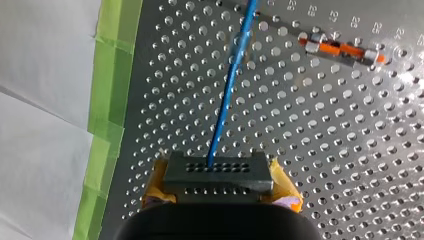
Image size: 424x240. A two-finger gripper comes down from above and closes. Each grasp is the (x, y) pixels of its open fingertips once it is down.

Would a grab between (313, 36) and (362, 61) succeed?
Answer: No

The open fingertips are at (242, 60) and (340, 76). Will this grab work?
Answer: No

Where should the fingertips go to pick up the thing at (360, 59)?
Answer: [[327, 74], [348, 21]]

